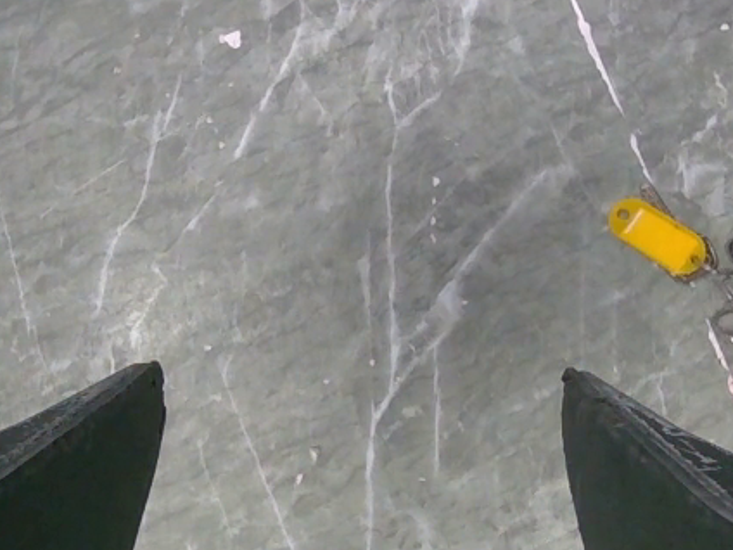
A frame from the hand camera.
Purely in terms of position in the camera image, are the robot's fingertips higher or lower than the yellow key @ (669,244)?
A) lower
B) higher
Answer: A
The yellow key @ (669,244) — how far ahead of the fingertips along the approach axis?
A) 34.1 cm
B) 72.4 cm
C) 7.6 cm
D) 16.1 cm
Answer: D
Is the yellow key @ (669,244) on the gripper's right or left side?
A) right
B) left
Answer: A
